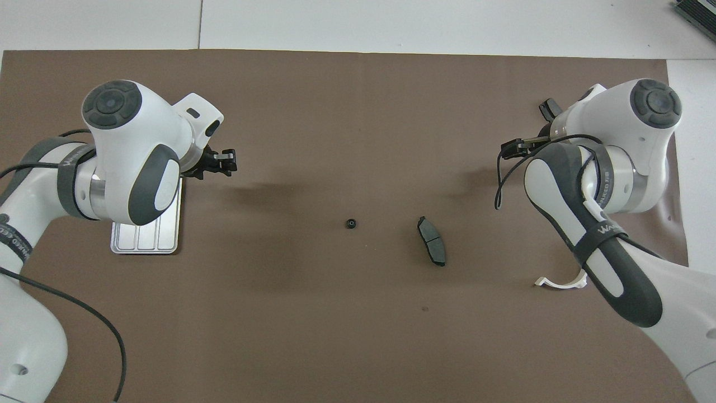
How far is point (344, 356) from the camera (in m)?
0.831
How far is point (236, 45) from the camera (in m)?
0.928
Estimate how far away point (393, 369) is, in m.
0.828
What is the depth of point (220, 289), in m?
0.851
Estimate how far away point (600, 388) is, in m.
0.828
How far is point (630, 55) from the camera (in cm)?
93.0
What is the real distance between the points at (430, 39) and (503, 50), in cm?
17.8
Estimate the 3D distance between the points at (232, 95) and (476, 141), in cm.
58.9
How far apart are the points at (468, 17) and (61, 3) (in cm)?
101.6
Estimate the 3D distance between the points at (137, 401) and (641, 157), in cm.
101.8
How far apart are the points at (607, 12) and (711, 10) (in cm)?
21.7
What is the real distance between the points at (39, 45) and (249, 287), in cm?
79.2
